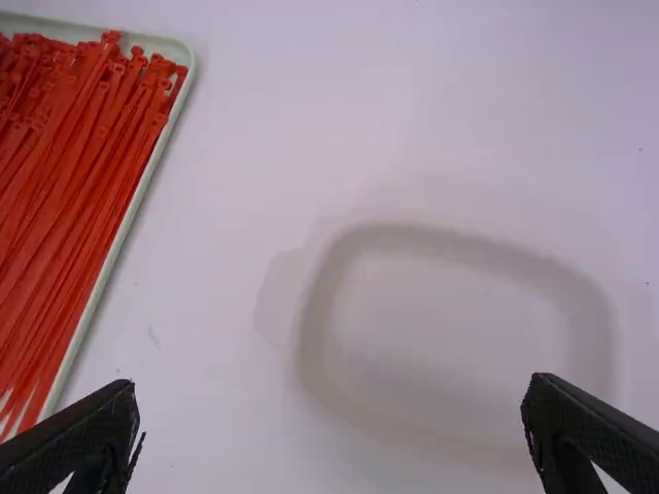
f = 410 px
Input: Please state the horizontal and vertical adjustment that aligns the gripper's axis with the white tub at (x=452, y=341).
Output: Right 81 millimetres, down 100 millimetres.
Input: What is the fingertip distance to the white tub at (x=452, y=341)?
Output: 196 millimetres.
